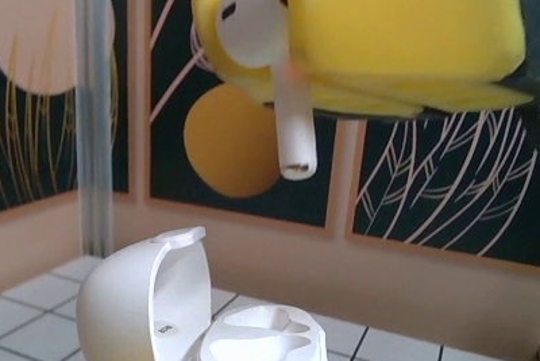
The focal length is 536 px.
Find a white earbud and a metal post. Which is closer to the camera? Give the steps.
White earbud: at (254, 22), depth ≈ 7.7 cm
Metal post: at (91, 75), depth ≈ 87.1 cm
Compare the depths: 7.7 < 87.1
Answer: white earbud
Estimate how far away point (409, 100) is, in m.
0.10
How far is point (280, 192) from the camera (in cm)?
82.1
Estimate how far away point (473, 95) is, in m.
0.09
